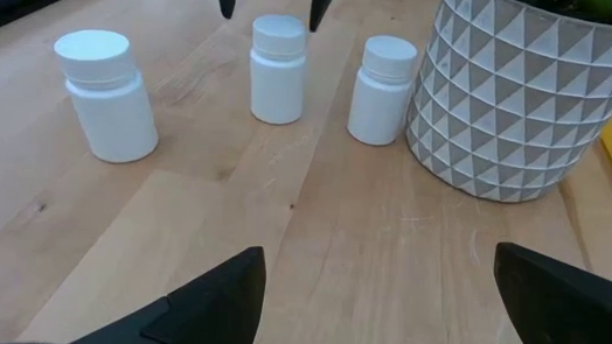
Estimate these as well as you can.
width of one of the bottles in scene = 3.9 cm
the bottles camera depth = 25.3 cm
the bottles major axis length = 7.7 cm
